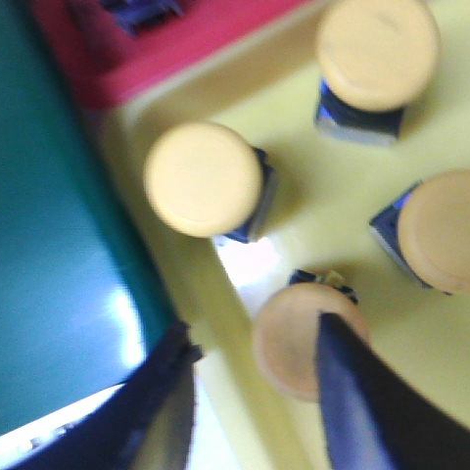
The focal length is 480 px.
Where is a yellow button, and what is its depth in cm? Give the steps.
Location: (377, 46)
Opposite edges: (317, 55), (438, 55)
Size in the image = 438 - 317 = 121 px
True size ≈ 3.7 cm
Distance = focal length · true size / size in the image = 480 · 3.7 / 121 = 14.7 cm
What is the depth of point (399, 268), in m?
0.224
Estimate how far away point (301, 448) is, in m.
0.223
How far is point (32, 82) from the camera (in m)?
0.175
